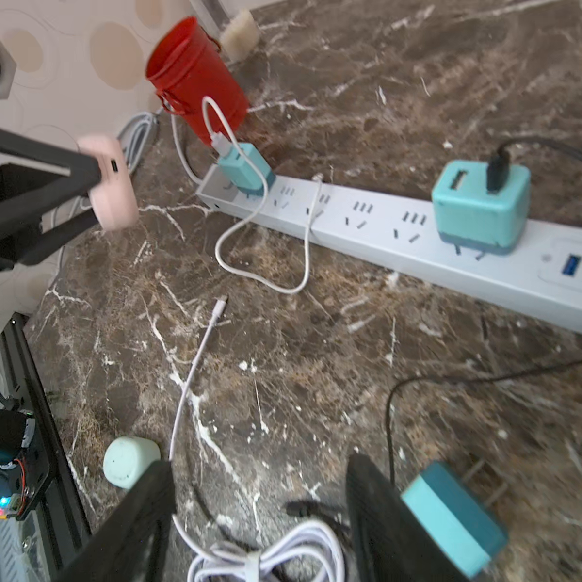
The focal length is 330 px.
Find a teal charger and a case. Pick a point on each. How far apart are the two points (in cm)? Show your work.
Teal charger: at (243, 170), depth ≈ 30.6 cm
Case: at (109, 182), depth ≈ 20.3 cm
Difference across the image ≈ 8.9 cm
Depth difference = 30.6 − 20.3 = 10.3 cm
Total distance = √(difference across the image² + depth difference²) = √(8.9² + 10.3²) = 13.6 cm
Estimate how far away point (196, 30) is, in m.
0.399
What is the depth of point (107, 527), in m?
0.068
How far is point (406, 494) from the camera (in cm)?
17.8
